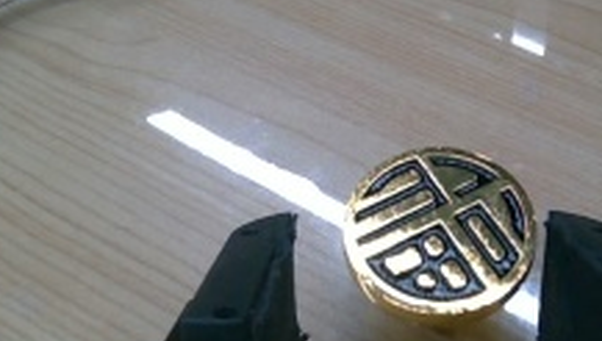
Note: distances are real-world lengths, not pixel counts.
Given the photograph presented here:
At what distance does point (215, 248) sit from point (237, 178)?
0.063ft

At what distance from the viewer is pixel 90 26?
19.1 cm

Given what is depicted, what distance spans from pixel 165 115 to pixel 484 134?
0.083 metres

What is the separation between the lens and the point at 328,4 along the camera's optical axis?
0.591 ft

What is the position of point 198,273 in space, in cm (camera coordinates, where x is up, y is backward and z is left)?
(-2.3, -13.6, 2.2)

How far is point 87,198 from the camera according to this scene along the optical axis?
15.3 centimetres

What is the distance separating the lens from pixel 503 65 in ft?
0.513

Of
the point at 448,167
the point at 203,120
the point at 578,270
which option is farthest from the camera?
the point at 203,120

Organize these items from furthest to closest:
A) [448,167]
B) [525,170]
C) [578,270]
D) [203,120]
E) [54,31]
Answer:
[54,31]
[203,120]
[525,170]
[448,167]
[578,270]

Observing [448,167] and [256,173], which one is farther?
[256,173]

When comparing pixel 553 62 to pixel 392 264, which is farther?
pixel 553 62

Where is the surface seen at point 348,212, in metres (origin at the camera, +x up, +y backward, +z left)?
(-0.007, -0.106, -0.009)

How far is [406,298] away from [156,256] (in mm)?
67

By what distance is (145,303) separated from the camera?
5.28 inches

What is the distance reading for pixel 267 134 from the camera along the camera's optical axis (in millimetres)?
156

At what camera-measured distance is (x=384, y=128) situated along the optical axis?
15.1cm

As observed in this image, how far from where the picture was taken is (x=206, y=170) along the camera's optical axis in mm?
152

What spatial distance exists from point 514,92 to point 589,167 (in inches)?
1.10

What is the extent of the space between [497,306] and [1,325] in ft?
0.351

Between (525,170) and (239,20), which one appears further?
(239,20)

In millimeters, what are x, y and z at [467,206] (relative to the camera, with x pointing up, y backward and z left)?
(-6, -102, -29)

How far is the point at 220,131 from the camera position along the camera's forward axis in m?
0.159
